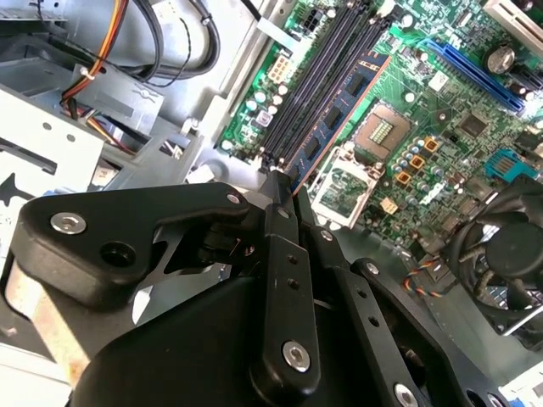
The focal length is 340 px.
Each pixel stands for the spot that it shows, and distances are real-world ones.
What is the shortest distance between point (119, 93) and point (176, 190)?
0.572ft

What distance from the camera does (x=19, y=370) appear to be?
465 millimetres

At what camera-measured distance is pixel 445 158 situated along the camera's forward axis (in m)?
0.310

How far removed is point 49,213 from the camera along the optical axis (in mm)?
68

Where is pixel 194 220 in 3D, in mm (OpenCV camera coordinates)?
(-21, 5, 94)

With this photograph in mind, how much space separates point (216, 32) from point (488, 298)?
28.8 cm

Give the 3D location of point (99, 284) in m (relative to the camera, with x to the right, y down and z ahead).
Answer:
(-0.032, 0.015, 0.063)

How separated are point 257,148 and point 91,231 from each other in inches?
9.28

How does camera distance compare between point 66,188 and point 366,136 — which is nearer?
point 66,188

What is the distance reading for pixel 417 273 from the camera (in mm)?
318

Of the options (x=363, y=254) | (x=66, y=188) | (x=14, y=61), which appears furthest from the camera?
(x=363, y=254)

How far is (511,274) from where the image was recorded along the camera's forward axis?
23.4 cm

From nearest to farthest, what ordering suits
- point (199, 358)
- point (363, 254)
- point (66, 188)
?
1. point (199, 358)
2. point (66, 188)
3. point (363, 254)

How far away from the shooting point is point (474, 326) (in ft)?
0.888

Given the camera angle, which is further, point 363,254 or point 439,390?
point 363,254

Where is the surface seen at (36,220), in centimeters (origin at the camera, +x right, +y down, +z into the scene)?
(-4.6, 0.3, 6.5)

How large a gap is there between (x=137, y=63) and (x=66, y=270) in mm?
256

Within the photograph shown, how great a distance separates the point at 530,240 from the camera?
0.763 ft

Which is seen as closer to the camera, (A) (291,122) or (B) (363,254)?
(A) (291,122)

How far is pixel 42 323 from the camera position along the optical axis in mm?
66

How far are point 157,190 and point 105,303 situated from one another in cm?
3.6

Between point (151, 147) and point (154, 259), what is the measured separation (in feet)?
0.551

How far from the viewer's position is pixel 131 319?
0.222ft
